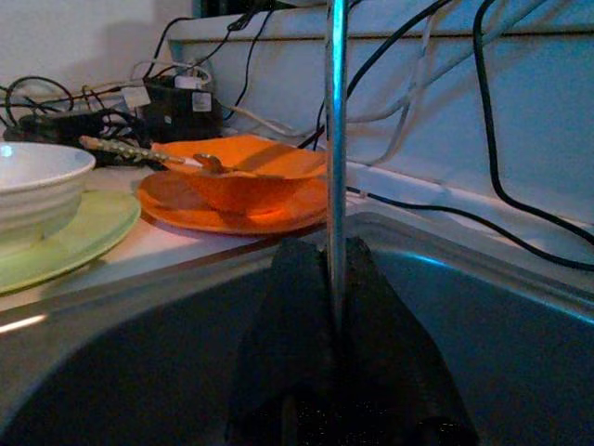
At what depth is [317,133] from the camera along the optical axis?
1.658ft

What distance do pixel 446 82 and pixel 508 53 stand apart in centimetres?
6.1

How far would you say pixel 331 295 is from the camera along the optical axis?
7.1 cm

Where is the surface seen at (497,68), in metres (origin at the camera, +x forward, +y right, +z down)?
(0.351, 0.193, -0.145)

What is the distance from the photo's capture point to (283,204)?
40.7cm

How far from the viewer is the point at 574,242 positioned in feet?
1.09

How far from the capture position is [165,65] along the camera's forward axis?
2.523ft

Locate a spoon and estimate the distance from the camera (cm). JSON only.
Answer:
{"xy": [149, 151], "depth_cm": 35.0}

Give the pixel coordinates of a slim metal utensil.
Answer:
(334,139)

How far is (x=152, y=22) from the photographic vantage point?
0.78m

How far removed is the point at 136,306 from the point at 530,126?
0.37m

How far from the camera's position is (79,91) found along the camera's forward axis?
725mm

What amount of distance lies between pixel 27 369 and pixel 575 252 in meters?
0.42

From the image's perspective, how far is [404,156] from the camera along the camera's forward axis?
1.494 ft

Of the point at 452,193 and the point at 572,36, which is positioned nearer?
the point at 572,36

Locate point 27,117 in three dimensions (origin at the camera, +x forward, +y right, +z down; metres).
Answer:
(0.614, -0.441, -0.172)

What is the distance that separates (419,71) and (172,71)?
0.53 metres

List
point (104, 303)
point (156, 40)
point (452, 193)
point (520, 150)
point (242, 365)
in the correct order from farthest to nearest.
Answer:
point (156, 40) → point (452, 193) → point (520, 150) → point (104, 303) → point (242, 365)

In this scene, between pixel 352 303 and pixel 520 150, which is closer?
pixel 352 303
